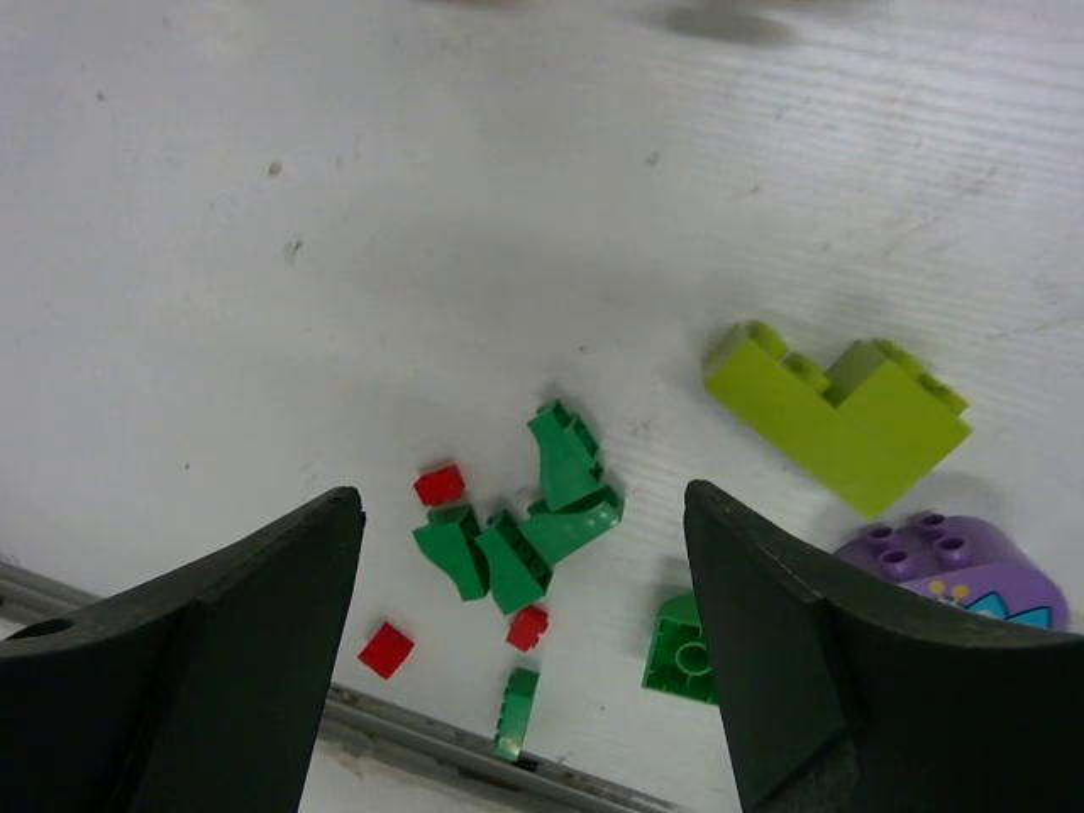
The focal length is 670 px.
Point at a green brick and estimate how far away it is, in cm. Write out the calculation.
Location: (520, 576)
Edge pixels: (483, 533), (534, 600)
Apparent size = sqrt((534 - 483)**2 + (600 - 533)**2) = 84 px
True size ~ 3.1 cm
Distance = focal length * true size / apparent size = 670 * 3.1 / 84 = 24.7 cm
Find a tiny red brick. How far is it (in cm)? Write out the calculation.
Location: (390, 647)
Edge pixels: (372, 668), (400, 634)
Apparent size = sqrt((400 - 372)**2 + (668 - 634)**2) = 44 px
True size ~ 1.7 cm
Distance = focal length * true size / apparent size = 670 * 1.7 / 44 = 25.9 cm
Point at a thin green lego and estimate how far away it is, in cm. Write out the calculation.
Location: (446, 541)
Edge pixels: (441, 510), (462, 599)
Apparent size = sqrt((462 - 441)**2 + (599 - 510)**2) = 91 px
True size ~ 3.4 cm
Distance = focal length * true size / apparent size = 670 * 3.4 / 91 = 25.0 cm
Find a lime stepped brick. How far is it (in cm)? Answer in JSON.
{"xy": [868, 424], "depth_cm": 18.6}
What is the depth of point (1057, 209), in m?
0.189
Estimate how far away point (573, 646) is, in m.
0.263
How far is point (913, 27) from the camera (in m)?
0.184
